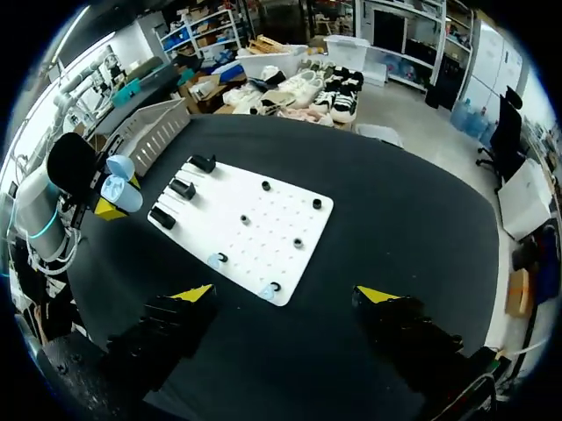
Operator: Which is nearest the camera out of the spot at pixel (342, 275) and the spot at pixel (227, 138)?
Robot: The spot at pixel (342, 275).
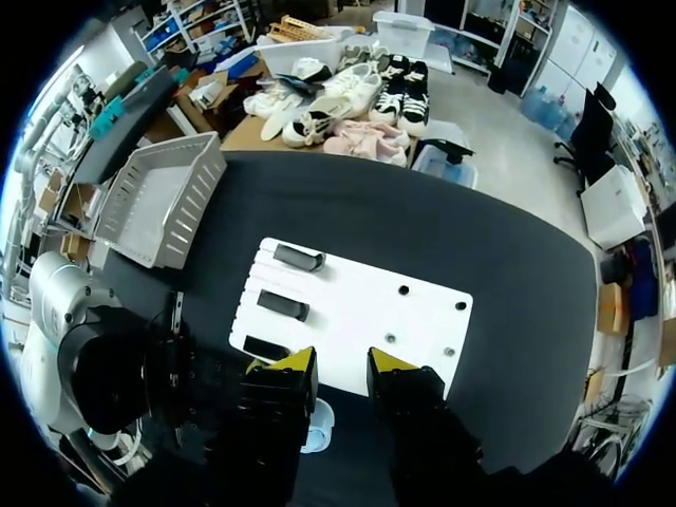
Operator: Which is nearest the camera out of the spot at pixel (430, 146) and the spot at pixel (243, 301)?
Robot: The spot at pixel (243, 301).
